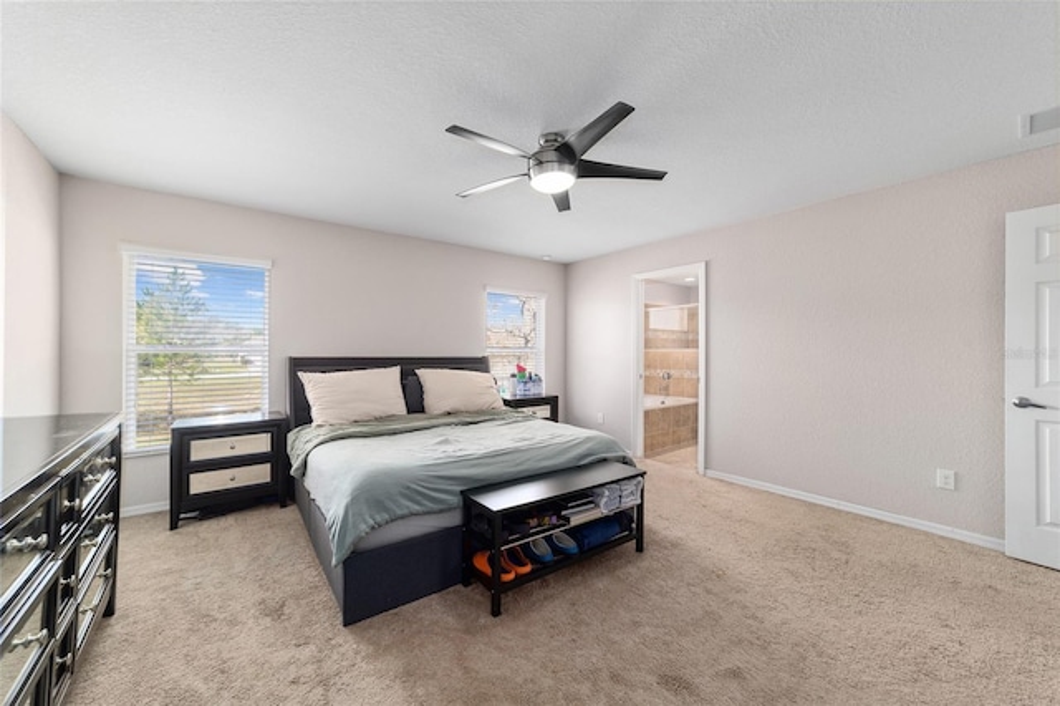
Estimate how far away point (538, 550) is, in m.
2.26
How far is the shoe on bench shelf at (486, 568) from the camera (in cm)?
215.6
